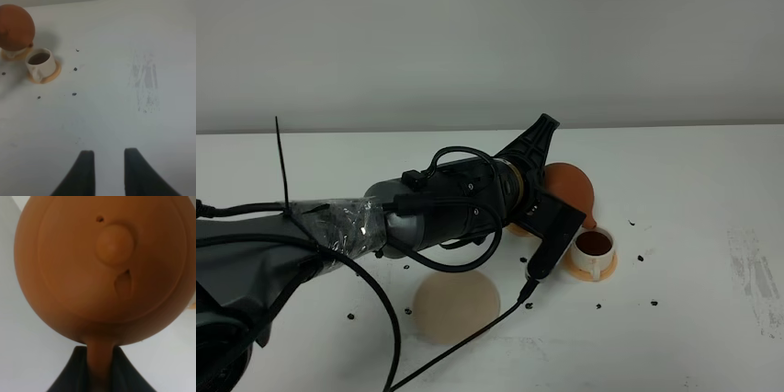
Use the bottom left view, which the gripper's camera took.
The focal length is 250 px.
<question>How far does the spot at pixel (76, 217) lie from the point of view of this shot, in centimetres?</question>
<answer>Roughly 8.8 cm</answer>
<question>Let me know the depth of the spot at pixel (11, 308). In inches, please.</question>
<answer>Roughly 15.6 in</answer>
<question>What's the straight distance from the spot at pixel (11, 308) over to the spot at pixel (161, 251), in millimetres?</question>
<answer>Roughly 347 mm</answer>
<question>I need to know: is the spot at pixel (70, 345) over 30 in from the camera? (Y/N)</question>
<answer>N</answer>
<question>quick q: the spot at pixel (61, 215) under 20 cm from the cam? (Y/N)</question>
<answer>Y</answer>
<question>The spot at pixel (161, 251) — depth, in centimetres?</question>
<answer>Roughly 9.1 cm</answer>
